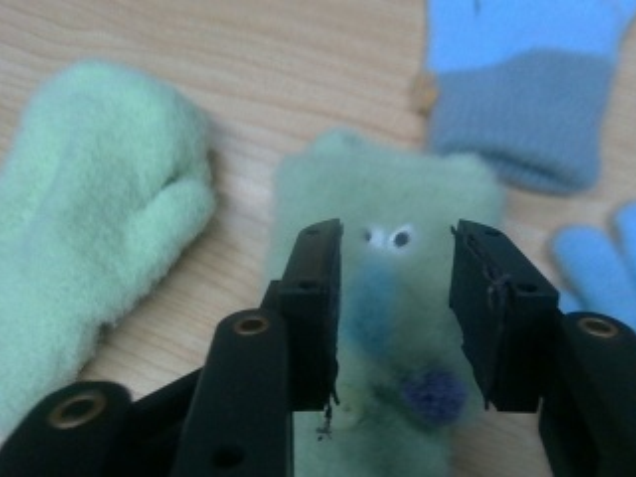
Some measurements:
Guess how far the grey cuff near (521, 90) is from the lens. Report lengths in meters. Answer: 0.149
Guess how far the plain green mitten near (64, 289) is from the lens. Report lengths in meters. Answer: 0.132
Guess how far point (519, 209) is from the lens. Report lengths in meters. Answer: 0.145
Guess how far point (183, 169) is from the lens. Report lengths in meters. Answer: 0.146
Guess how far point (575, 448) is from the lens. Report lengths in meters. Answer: 0.057
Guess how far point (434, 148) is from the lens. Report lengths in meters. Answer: 0.141
